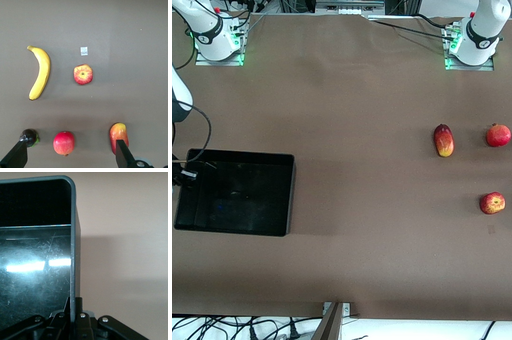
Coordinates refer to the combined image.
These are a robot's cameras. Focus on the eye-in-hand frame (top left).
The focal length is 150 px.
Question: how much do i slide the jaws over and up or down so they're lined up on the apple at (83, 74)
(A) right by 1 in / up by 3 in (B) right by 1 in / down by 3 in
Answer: (A) right by 1 in / up by 3 in

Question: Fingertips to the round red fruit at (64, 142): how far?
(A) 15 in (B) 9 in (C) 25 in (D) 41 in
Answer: (A) 15 in

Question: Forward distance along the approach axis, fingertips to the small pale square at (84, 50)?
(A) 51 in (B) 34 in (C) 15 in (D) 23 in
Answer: (C) 15 in

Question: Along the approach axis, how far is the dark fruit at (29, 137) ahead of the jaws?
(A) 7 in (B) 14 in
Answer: (B) 14 in

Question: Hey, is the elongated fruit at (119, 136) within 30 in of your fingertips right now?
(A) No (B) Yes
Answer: (B) Yes

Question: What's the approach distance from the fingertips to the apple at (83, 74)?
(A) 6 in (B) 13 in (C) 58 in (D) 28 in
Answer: (B) 13 in

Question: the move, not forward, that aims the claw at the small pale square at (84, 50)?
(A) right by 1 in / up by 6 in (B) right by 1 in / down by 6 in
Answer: (A) right by 1 in / up by 6 in

